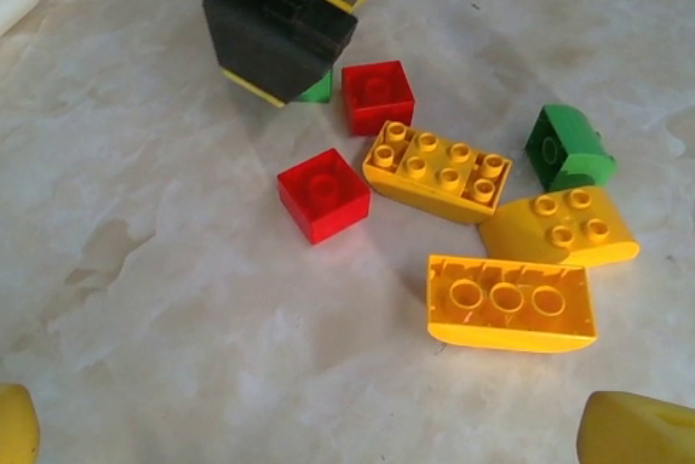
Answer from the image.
Operator: how far forward must the claw go to be level with the green brick at <565, 152>
A rough figure will do.
Robot: Around 169 millimeters.
Operator: how far forward must the claw go to be level with the red studded plastic brick at <326, 197>
A rough figure will do.
Robot: Around 161 millimeters.
Operator: Are you pointing at the red studded plastic brick at <326, 197> closely enough that the miss is under 17 millimeters?
Robot: No.
